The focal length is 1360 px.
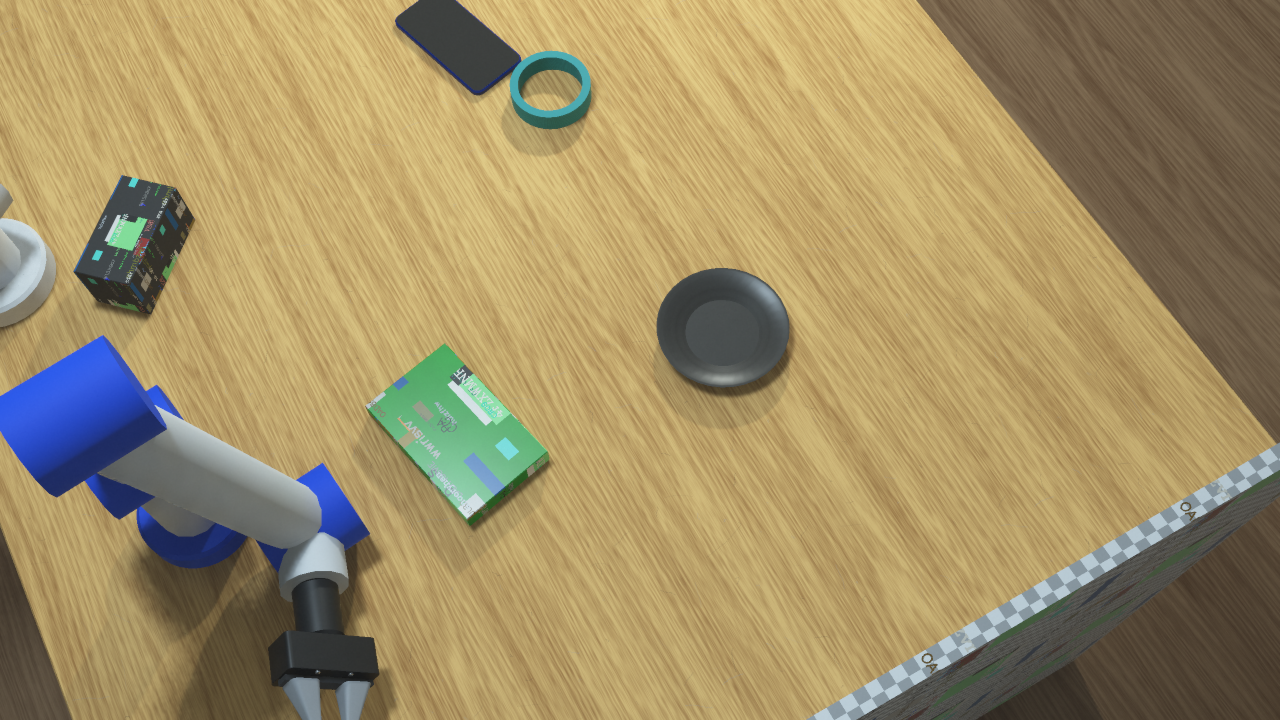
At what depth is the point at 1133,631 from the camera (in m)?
2.23

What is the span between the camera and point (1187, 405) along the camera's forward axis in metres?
1.44

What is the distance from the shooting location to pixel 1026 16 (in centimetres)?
276.1

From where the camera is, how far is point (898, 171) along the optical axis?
1565 mm

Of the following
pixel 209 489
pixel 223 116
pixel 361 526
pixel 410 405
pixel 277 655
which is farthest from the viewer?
pixel 223 116

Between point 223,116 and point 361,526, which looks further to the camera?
point 223,116

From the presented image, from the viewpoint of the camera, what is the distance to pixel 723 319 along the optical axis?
4.868ft

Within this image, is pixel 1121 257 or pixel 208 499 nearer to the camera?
pixel 208 499

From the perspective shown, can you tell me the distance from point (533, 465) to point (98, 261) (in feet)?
1.70

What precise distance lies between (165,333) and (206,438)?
1.319 ft

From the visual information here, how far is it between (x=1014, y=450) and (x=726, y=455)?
0.30 meters

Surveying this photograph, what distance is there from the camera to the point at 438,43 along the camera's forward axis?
1641mm

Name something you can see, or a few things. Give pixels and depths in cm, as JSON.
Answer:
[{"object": "box", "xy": [135, 244], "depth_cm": 145.8}]

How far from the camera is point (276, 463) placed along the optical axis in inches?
56.11

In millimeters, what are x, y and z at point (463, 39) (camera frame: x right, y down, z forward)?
(-213, -387, 1643)

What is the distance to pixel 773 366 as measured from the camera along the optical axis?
4.733ft

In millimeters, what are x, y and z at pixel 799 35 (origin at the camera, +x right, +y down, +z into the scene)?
(193, -393, 1648)

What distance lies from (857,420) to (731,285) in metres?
0.20
